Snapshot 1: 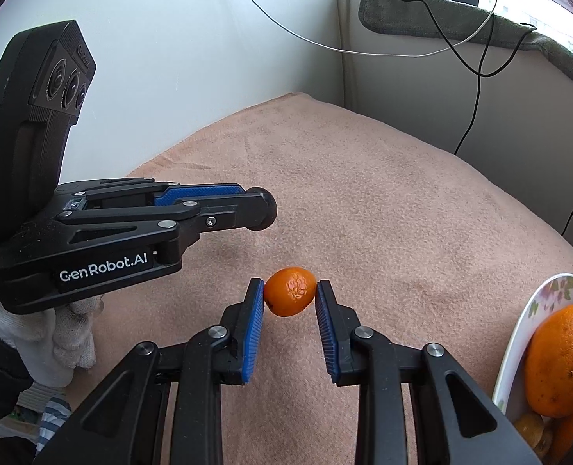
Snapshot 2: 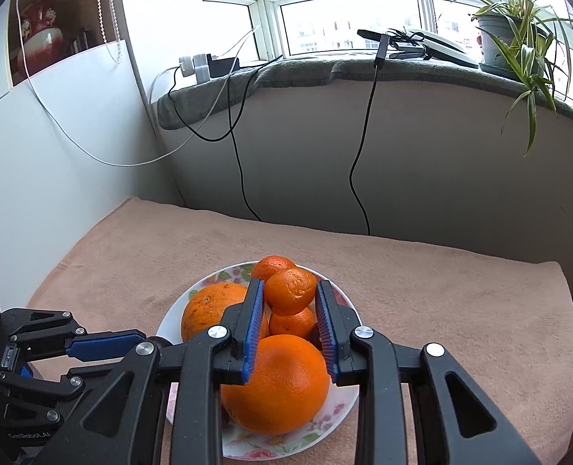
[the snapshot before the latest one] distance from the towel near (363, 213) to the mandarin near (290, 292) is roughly 0.100 m
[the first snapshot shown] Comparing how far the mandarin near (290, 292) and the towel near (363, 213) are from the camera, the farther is the towel.
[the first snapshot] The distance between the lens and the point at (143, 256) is 0.073 m.
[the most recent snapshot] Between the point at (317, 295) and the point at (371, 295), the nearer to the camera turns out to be the point at (317, 295).
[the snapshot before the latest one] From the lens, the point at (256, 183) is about 0.223 m away.
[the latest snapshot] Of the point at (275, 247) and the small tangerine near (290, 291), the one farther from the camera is the point at (275, 247).
